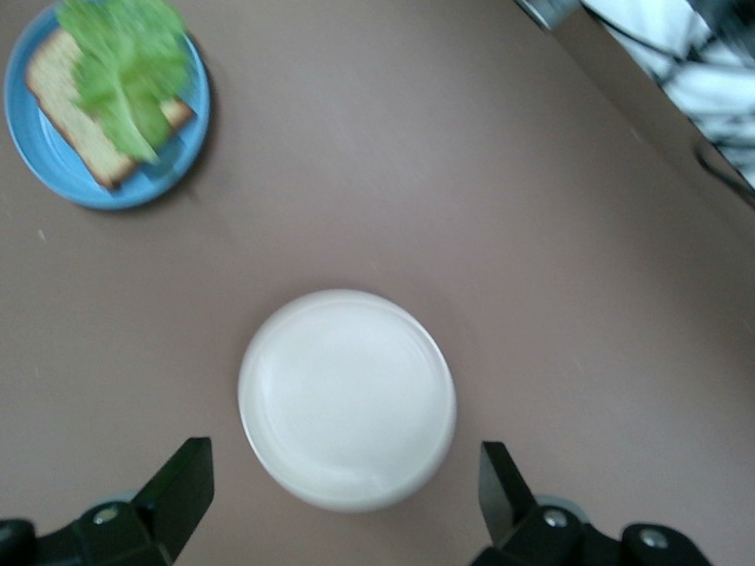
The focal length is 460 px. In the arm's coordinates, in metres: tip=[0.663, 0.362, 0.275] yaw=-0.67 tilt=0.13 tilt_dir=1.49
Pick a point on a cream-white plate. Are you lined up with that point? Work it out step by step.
Cream-white plate: pixel (347, 397)
Spot straight below the gripper: (387, 346)
Offset right in the picture ≈ -0.040 m
Offset up in the picture ≈ -0.049 m
Picture right, in the arm's axes = (cos(yaw), sin(yaw)) = (cos(-0.67), sin(-0.67)) = (0.784, -0.621)
Picture up, in the arm's axes = (-sin(yaw), cos(yaw)) = (0.621, 0.784)
Move = offset right * picture right + offset up * picture up = -0.040 * (0.784, -0.621) + (-0.049) * (0.621, 0.784) = (-0.062, -0.014) m
Goal = tip + move = (0.663, 0.362) + (-0.062, -0.014) = (0.601, 0.348) m
Length of the move = sqrt((-0.062)^2 + (-0.014)^2) = 0.064 m
Lined up (within 0.02 m)? 0.064 >= 0.02, so no
